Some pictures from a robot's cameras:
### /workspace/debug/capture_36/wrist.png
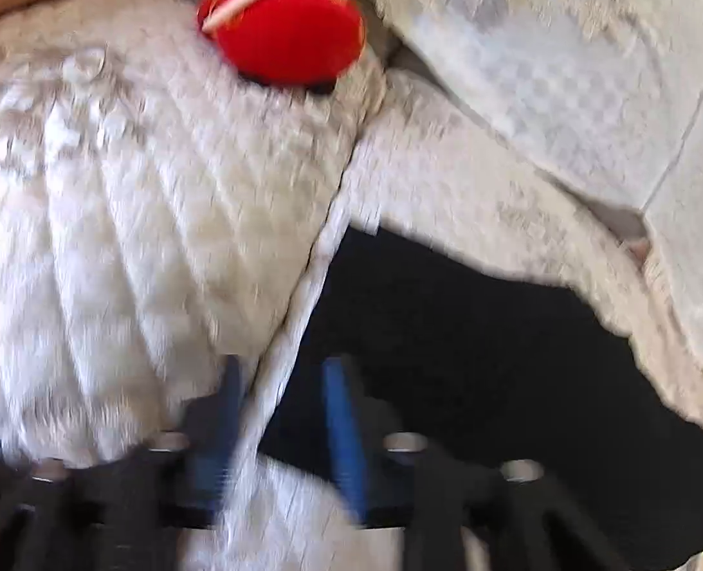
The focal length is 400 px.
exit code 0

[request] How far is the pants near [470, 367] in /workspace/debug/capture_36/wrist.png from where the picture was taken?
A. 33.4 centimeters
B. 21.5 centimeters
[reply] B
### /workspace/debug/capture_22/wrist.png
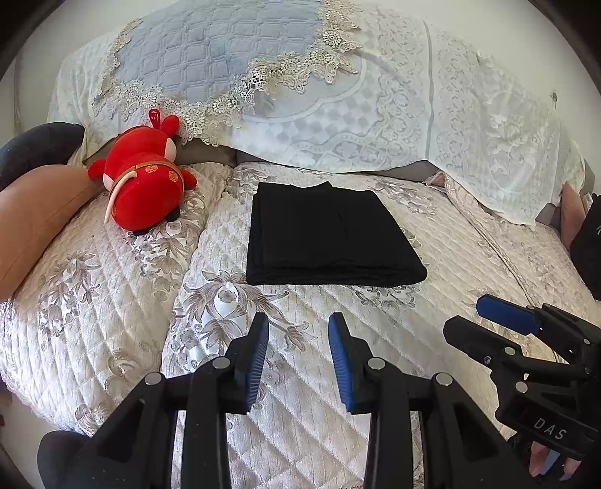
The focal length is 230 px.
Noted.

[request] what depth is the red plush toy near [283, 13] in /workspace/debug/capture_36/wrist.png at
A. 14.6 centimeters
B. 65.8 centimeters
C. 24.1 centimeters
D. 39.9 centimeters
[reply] C
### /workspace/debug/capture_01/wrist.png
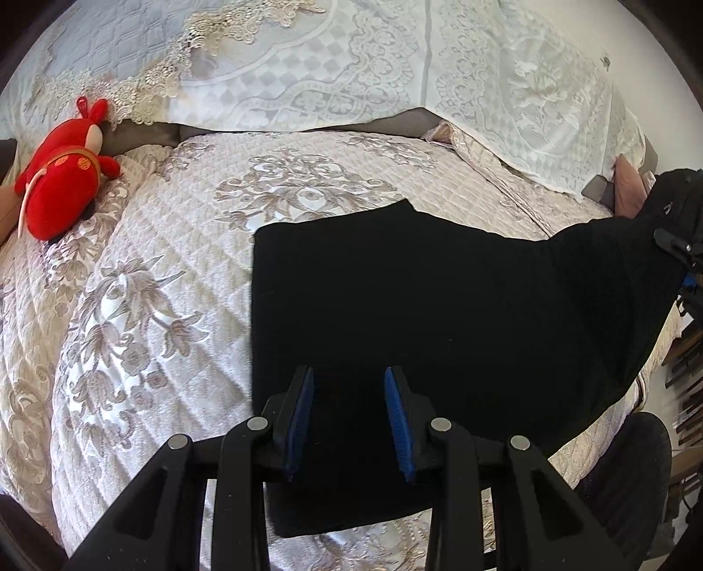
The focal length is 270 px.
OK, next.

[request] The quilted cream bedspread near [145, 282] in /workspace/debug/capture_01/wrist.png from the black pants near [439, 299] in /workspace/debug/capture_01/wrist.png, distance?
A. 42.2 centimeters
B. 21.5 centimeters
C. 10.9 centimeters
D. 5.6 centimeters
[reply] B
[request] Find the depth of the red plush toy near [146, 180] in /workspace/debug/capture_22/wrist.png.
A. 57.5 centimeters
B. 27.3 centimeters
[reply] B
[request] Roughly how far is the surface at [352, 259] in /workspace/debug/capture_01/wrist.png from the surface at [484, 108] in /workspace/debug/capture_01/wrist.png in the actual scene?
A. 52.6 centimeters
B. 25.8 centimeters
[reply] A
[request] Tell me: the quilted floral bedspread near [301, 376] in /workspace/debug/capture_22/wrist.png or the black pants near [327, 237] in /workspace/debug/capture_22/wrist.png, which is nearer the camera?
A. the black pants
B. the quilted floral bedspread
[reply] B
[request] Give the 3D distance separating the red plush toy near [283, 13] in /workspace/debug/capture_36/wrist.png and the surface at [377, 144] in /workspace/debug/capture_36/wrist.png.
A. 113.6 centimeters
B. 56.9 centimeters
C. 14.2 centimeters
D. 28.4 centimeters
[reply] C
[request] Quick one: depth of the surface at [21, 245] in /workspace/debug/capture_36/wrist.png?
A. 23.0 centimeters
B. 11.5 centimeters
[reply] B
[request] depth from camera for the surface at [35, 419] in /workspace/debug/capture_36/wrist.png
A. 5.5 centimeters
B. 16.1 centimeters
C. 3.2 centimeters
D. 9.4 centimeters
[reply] D
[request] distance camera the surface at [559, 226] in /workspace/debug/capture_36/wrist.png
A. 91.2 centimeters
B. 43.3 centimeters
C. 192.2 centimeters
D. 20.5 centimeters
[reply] B
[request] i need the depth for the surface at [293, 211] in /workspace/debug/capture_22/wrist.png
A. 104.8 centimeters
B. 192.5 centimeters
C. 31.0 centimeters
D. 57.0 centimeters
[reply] C
